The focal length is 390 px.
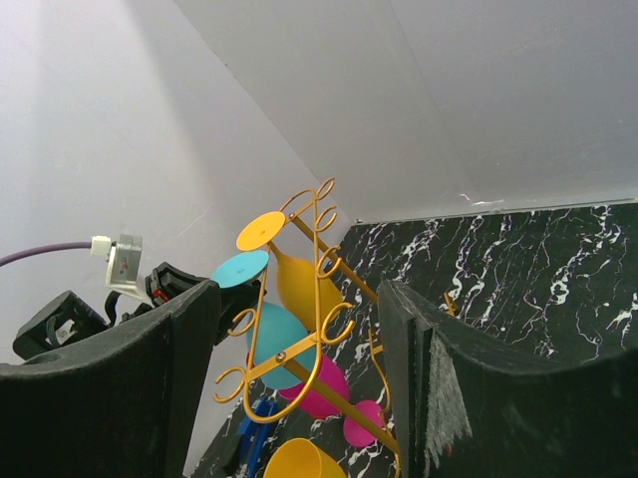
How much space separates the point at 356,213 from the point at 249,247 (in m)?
0.61

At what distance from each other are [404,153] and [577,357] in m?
0.49

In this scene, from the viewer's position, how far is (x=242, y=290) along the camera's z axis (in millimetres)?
459

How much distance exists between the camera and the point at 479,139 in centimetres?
70.8

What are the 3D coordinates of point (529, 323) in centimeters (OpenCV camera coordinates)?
(30.6, 11.7, 56.7)

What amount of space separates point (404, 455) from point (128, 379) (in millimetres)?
78

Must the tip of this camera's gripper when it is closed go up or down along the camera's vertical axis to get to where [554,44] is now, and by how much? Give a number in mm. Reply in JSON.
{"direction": "up", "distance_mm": 290}

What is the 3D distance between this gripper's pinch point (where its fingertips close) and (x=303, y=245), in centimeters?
86.8

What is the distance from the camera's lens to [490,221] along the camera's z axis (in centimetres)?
76.5

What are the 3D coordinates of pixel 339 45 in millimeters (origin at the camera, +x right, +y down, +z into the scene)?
(36, -362, 715)

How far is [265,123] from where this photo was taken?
37.64 inches

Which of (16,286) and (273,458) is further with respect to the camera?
(16,286)

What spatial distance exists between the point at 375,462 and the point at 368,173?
609mm

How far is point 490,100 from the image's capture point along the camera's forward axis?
0.64 metres

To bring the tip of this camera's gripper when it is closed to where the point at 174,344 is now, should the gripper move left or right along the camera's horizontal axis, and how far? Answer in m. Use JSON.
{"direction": "left", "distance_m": 0.028}

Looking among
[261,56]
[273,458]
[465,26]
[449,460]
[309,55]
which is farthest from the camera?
[261,56]

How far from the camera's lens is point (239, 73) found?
2.932 feet

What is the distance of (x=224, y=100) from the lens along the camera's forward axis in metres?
0.89

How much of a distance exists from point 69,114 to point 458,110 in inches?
27.38

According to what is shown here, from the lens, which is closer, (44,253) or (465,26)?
(465,26)

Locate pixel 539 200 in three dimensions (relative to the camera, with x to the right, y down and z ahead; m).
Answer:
(0.404, -0.077, 0.714)

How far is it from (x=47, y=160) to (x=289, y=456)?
631 millimetres

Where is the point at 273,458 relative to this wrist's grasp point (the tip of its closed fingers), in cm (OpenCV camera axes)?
(-4.7, 24.0, 31.4)

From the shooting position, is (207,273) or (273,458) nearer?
(273,458)

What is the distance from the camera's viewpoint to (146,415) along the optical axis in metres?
0.08

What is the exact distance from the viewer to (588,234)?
61.0cm

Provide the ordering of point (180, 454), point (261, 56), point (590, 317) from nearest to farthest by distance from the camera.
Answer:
point (180, 454) < point (590, 317) < point (261, 56)
